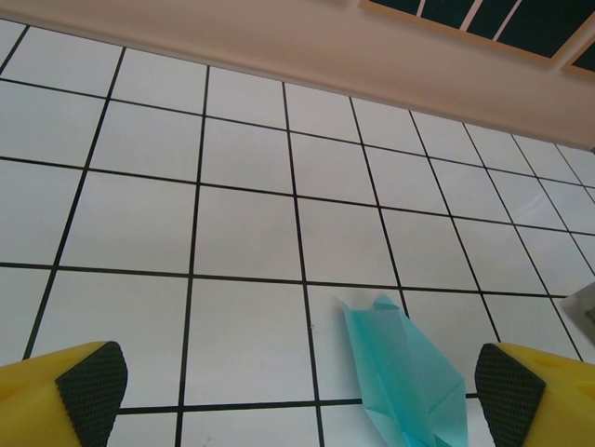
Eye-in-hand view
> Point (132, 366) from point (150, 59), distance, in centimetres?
Somewhere around 35.9 cm.
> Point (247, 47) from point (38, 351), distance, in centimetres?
Somewhere around 42.2 cm.
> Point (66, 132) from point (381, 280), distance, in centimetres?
Somewhere around 33.4 cm.
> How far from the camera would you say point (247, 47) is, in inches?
The depth is 19.4 in.
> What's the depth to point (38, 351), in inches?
I'd say 9.5 in.
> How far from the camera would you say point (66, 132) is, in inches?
Point (66, 132) sits about 13.6 in away.
